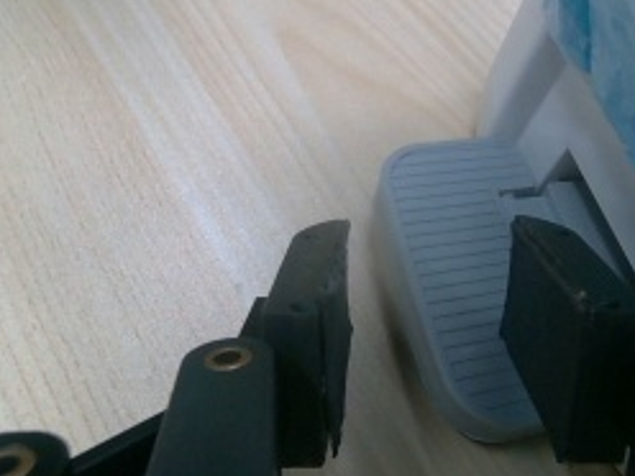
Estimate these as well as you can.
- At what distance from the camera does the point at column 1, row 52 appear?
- 149 mm
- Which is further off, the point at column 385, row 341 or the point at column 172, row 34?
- the point at column 172, row 34
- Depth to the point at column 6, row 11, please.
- 157 mm
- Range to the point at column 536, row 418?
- 88 mm
